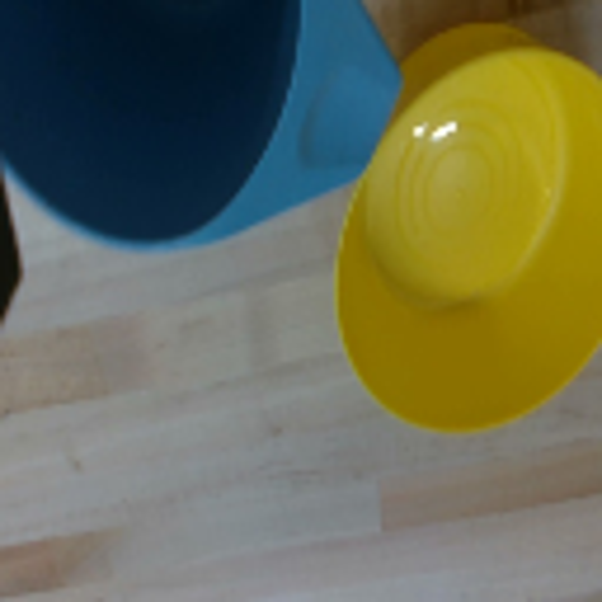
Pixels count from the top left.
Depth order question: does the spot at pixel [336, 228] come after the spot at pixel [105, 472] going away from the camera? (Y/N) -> N
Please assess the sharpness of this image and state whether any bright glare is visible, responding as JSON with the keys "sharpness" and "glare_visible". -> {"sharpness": "soft", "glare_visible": true}
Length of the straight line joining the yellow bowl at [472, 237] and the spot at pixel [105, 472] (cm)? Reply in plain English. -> 21.0 cm or so.
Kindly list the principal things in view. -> Blue hollow object, yellow bowl-like object, wooden surface
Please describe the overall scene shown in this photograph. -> A yellow, bowl-like object and a blue object with a dark, hollow interior appear above a light wooden surface. The surface is composed of pale strips with some browner sections, and a dark shape is partly visible at the left edge.
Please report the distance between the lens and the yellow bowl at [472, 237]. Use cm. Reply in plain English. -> The camera is 25.4 cm from the yellow bowl at [472, 237].
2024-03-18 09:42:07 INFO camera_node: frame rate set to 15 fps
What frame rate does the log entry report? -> 15 fps
